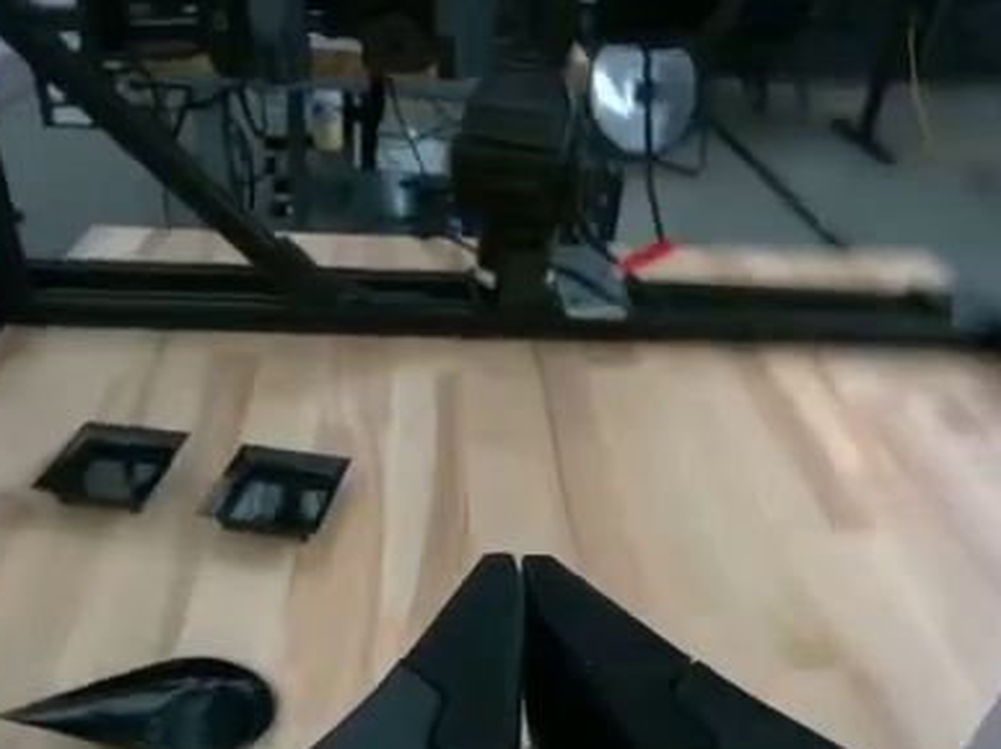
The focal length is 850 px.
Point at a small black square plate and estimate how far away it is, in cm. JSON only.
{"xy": [273, 491], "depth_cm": 44.0}
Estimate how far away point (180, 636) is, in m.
0.369
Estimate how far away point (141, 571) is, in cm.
40.0
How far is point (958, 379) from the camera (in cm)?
59.4
